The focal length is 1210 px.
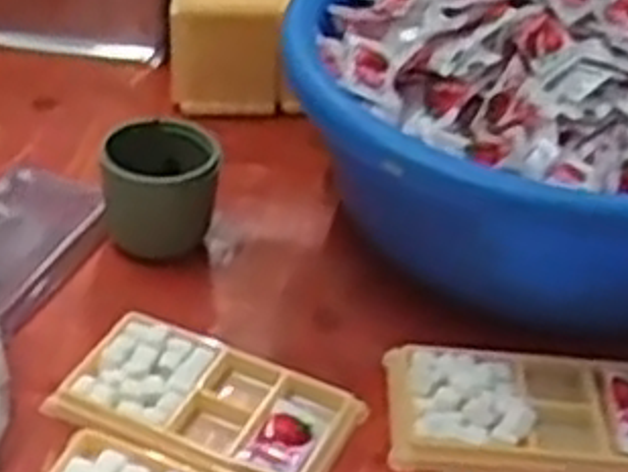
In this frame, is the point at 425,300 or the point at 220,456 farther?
the point at 425,300

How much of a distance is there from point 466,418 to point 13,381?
0.221 metres

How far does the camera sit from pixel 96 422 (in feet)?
1.876

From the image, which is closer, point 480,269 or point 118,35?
point 480,269

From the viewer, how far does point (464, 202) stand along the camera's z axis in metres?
0.574

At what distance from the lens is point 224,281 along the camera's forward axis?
0.684 m

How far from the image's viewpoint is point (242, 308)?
659mm

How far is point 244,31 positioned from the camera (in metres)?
0.765

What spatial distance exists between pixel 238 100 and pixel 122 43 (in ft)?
0.371

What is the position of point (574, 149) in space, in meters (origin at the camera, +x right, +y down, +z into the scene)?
(0.143, -0.048, 0.690)

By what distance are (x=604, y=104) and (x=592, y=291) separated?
0.454 ft

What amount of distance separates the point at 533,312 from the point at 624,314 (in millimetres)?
45

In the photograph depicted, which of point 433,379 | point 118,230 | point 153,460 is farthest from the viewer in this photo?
point 118,230

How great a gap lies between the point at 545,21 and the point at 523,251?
0.646 ft

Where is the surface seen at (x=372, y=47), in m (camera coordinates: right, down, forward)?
(0.033, -0.105, 0.687)

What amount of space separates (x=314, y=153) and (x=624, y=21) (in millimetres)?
197

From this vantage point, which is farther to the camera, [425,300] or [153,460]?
[425,300]

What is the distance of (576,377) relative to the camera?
62.3 centimetres

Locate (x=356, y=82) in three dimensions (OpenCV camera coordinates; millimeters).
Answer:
(23, -83, 664)

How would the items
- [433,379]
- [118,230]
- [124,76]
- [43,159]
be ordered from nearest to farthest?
[433,379]
[118,230]
[43,159]
[124,76]

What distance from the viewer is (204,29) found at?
77.1 centimetres

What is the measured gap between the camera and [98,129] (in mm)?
799

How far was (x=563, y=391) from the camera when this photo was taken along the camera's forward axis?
614 millimetres
